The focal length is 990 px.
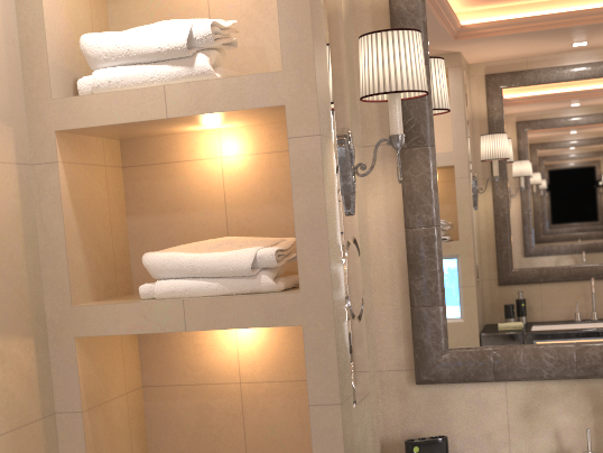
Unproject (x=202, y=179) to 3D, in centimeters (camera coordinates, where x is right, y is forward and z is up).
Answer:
(-28, 283, 13)

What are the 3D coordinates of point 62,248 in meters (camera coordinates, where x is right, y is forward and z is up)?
(-0.61, 2.53, -0.06)

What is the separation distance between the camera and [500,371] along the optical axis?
8.87ft

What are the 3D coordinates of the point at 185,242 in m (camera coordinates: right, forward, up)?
(-0.33, 2.84, -0.05)

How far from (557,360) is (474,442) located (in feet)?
1.10

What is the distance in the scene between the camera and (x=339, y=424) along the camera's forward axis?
235 centimetres

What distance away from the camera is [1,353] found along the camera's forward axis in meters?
2.33

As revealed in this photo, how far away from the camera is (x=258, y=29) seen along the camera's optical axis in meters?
2.77

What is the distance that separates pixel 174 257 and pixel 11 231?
1.31 feet

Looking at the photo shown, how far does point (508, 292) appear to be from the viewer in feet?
8.90

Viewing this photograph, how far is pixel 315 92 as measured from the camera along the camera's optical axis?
2350mm

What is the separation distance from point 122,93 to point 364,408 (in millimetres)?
1018

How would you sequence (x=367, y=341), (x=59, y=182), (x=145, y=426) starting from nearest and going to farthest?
(x=59, y=182) → (x=367, y=341) → (x=145, y=426)

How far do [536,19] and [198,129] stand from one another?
3.12ft

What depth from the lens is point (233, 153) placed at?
280cm

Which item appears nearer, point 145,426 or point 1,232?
point 1,232

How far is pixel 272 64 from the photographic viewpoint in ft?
9.08

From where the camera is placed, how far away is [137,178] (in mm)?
2876

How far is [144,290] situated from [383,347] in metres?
0.72

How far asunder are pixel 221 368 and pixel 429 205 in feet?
2.45

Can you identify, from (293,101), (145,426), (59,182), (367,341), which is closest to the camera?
(293,101)

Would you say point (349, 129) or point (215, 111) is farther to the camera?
point (349, 129)
